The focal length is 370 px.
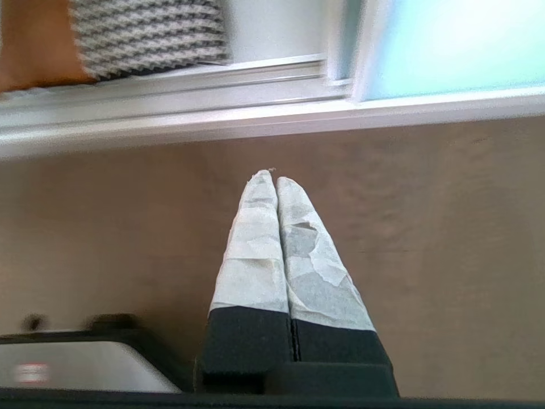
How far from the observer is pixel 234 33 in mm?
654

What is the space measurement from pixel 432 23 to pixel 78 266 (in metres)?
0.723

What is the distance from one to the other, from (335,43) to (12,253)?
75.3cm

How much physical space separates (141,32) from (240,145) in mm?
265

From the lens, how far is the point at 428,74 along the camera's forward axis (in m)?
0.519

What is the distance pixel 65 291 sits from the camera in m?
0.708

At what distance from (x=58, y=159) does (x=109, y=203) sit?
0.533 feet

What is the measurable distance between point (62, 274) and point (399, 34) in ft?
2.385

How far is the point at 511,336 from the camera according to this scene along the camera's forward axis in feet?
2.102

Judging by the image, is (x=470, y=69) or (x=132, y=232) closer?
(x=470, y=69)

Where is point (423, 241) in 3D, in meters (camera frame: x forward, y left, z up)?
(0.671, -0.267, -0.066)

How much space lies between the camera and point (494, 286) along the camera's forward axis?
656 mm

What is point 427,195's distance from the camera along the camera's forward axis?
26.74 inches

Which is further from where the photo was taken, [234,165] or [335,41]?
[234,165]

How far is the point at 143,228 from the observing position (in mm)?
713

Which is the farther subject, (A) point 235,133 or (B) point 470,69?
(A) point 235,133

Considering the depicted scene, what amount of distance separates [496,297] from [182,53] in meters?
0.669

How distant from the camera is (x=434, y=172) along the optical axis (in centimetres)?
68.3

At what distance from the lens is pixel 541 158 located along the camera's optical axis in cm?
67.5

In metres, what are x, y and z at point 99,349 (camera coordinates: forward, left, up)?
(0.422, 0.210, -0.175)

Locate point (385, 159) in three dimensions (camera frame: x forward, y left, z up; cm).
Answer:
(69.1, -20.7, 8.2)
